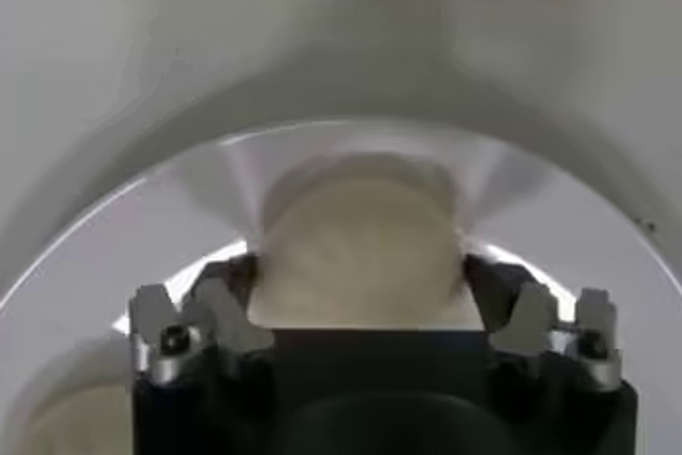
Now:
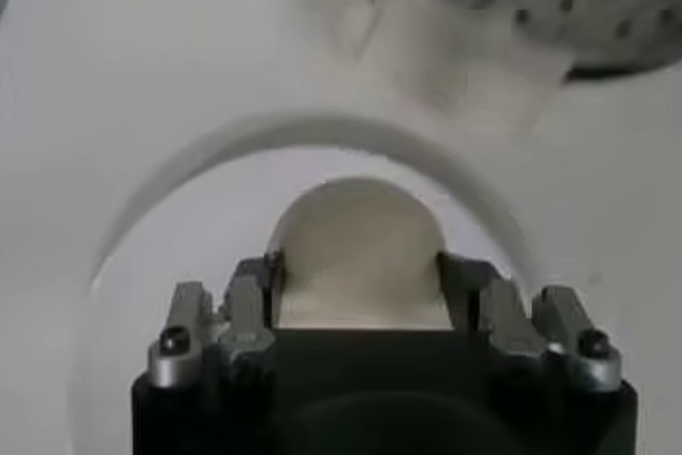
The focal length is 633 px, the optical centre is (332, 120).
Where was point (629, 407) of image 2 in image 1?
on the gripper
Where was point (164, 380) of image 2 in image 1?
on the gripper
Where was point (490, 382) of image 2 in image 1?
on the gripper
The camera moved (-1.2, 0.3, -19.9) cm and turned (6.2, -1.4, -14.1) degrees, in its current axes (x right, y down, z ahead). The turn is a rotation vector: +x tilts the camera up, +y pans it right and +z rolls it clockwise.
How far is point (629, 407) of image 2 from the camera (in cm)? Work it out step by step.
Match in image 1: it moves with the camera, so can't triangulate
Depth ≈ 14.1 cm
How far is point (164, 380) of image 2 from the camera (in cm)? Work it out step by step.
Match in image 1: it moves with the camera, so can't triangulate
Depth ≈ 13.9 cm
